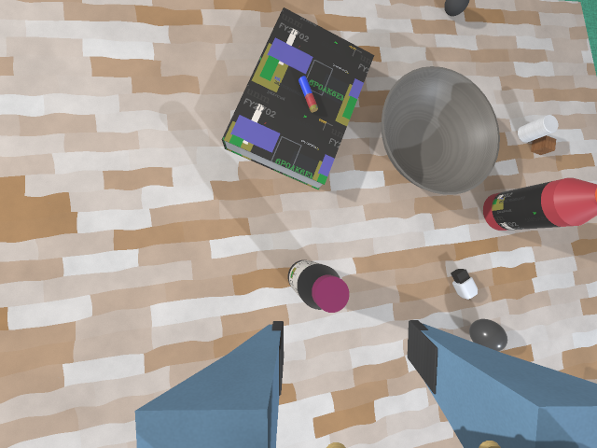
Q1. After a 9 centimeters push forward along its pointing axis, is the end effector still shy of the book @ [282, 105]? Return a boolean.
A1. True

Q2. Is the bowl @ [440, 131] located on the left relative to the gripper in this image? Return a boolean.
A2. False

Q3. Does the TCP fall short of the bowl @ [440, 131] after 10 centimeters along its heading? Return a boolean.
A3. True

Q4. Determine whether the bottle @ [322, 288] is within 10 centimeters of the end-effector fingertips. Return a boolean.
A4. True

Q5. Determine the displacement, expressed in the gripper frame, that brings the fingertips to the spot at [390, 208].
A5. Right by 11.5 centimeters, up by 6.3 centimeters, forward by 24.0 centimeters

